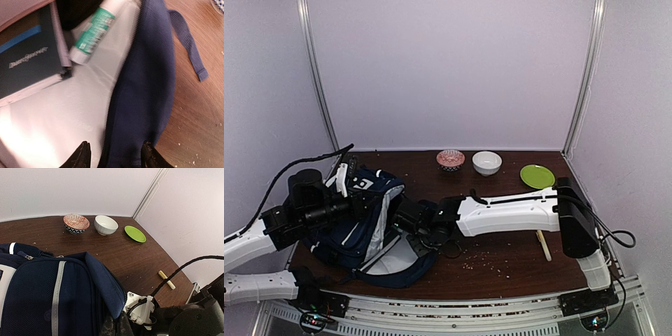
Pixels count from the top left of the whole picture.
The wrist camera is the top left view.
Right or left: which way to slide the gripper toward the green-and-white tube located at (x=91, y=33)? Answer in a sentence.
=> Aligning the TCP with the green-and-white tube located at (x=91, y=33) requires a shift to the left.
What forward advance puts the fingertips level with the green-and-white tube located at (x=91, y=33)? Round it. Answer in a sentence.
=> For the fingertips to be even with the green-and-white tube located at (x=91, y=33), the arm must advance 7 centimeters.
